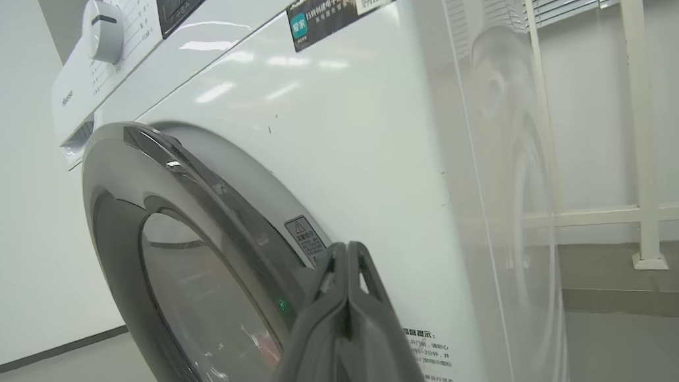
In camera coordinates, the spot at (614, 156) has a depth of 30.0 in.
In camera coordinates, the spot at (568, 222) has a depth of 33.7 in.
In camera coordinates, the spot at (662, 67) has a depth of 25.6 in.
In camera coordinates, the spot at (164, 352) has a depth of 18.1 in.
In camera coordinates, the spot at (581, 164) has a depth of 31.6 in.
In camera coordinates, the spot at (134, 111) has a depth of 11.4 in.
